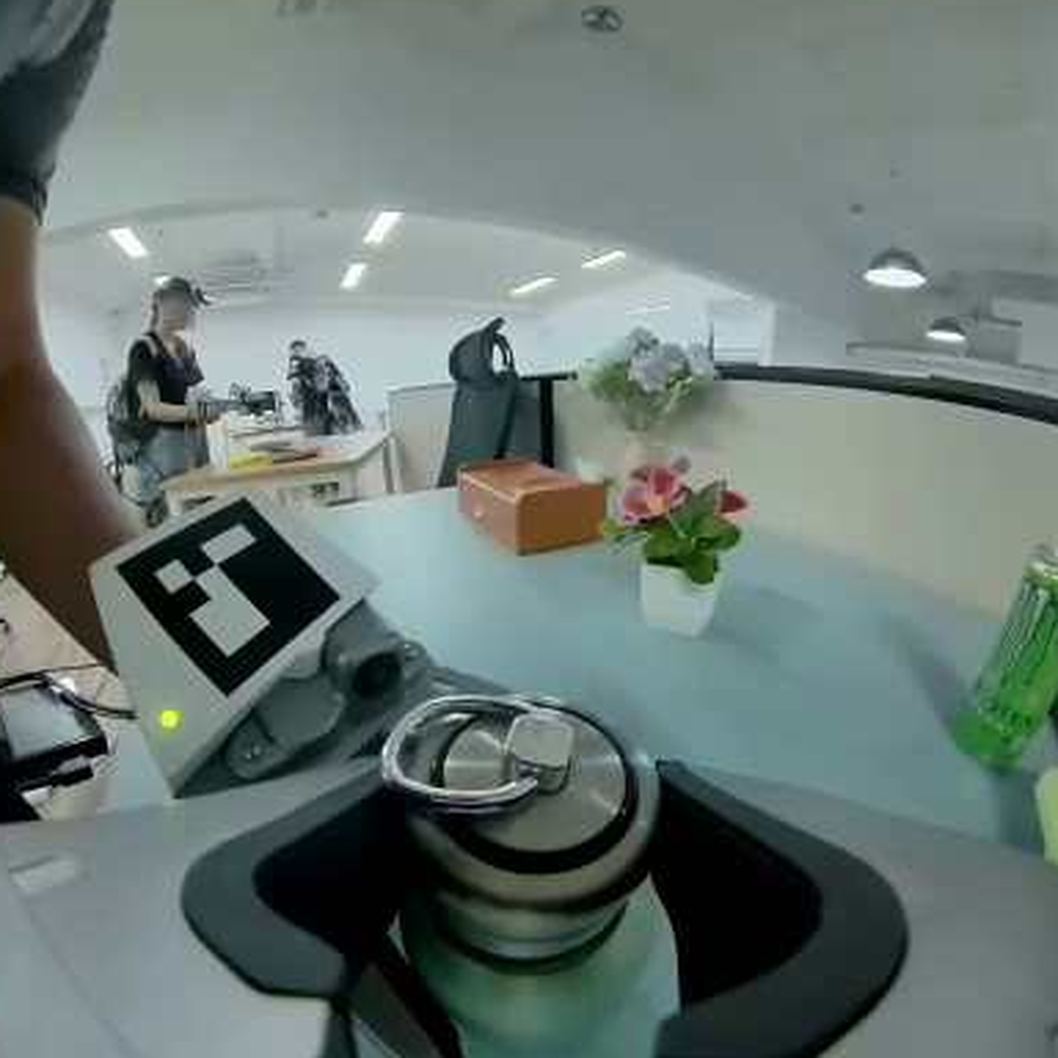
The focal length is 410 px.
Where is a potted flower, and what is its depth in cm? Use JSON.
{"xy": [681, 527], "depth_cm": 31.2}
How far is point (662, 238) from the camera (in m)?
2.966
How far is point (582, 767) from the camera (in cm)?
9.3
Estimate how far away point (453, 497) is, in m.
0.827
